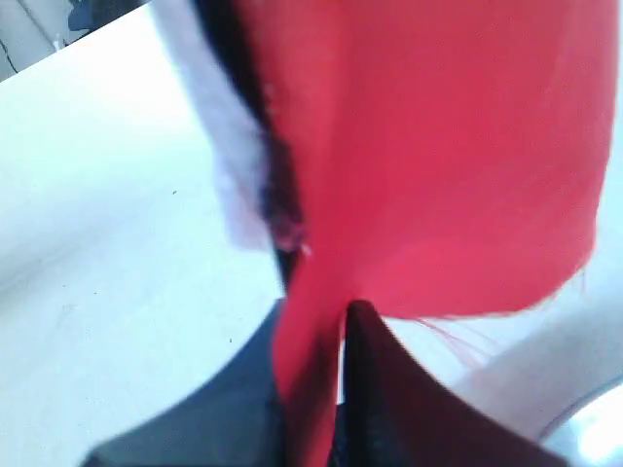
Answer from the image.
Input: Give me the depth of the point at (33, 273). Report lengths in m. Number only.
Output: 0.342
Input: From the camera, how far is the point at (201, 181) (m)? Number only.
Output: 0.352
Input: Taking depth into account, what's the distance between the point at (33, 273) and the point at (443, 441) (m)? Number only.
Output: 0.353
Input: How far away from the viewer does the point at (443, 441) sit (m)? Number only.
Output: 0.060
